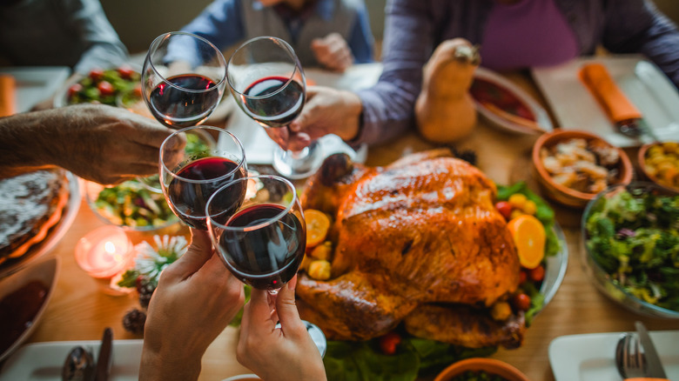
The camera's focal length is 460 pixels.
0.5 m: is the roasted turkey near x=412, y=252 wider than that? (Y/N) N
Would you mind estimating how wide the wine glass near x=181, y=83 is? ~0.098 m
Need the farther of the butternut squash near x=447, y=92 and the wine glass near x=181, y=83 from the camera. the butternut squash
